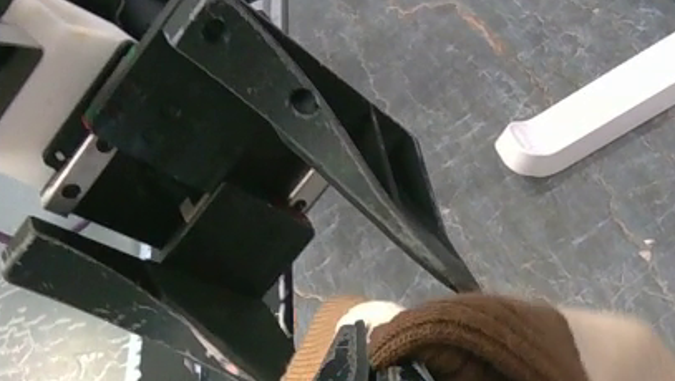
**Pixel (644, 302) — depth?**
33.7 cm

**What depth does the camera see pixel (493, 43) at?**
48.9 cm

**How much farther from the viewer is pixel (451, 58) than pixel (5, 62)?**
29.7 cm

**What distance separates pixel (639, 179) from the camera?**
37.6 cm

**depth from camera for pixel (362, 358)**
11.8 cm

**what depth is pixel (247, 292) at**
28.6 cm

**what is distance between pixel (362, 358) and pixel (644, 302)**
26.5 cm

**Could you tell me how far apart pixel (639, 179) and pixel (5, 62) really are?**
30.5 cm

